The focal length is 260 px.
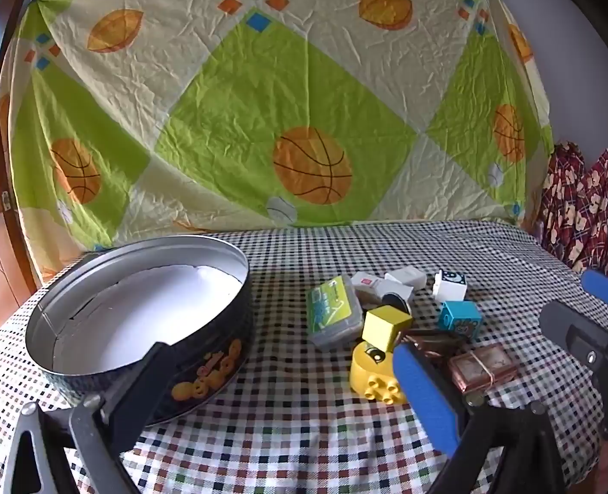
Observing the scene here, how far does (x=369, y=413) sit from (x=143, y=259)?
357 millimetres

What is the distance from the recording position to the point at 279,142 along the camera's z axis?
18.04 inches

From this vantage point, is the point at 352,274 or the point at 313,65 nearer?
the point at 352,274

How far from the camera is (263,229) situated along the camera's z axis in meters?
0.548

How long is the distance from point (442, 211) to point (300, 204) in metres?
0.342

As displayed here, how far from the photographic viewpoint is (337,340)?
22.6 centimetres

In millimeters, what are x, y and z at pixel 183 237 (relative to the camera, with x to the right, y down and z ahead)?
(-169, -15, 343)

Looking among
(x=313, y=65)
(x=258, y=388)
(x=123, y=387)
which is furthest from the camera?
(x=313, y=65)

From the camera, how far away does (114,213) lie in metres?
0.451

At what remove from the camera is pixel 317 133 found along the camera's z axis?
0.460 metres

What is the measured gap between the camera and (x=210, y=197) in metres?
0.499

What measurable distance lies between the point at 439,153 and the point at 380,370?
0.511 metres

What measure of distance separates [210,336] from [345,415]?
0.118 meters

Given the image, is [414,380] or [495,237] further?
[495,237]

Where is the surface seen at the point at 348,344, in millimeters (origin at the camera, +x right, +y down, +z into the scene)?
(45, 94, 241)

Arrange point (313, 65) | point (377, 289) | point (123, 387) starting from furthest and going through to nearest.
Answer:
point (313, 65), point (377, 289), point (123, 387)

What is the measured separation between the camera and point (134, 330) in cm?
24.2

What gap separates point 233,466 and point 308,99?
1.707ft

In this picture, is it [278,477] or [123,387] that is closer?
[123,387]

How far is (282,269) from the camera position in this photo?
1.274 ft

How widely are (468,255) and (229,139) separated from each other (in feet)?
1.616

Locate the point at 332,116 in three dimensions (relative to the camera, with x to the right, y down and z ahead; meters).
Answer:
(0.058, -0.247, 0.451)

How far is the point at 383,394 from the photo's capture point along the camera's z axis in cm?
17.2
